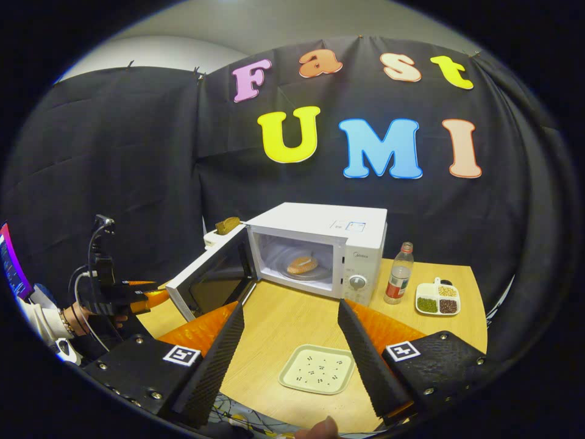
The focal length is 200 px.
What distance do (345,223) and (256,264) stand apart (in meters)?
0.334

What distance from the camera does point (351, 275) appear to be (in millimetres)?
445

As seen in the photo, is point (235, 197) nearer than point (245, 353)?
No

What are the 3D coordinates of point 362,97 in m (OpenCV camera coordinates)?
(0.295, -0.581, 0.624)

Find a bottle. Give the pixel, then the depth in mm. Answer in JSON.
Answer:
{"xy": [397, 281], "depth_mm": 451}

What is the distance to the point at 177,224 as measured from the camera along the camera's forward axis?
111.9 cm

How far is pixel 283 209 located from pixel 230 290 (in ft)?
1.224

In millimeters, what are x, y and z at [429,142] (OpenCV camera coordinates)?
(551, -350, 578)

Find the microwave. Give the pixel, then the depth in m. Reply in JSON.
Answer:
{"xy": [323, 238], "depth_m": 0.481}

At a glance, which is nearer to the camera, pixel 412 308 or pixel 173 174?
pixel 412 308

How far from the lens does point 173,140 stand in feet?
3.101

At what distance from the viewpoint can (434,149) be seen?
579mm

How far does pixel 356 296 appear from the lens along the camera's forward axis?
45.7 cm

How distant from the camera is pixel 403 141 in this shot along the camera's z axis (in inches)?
25.06

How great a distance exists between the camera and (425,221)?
700mm

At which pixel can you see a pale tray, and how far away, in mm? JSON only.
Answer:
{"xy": [318, 369], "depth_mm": 307}

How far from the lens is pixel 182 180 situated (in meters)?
1.056

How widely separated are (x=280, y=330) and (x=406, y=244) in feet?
1.366

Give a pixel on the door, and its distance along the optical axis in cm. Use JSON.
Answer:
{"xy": [210, 277], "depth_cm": 40.6}

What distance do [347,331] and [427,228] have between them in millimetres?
808

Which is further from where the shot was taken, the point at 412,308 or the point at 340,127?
the point at 340,127

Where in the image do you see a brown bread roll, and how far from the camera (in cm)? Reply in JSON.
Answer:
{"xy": [303, 264], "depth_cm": 61.3}
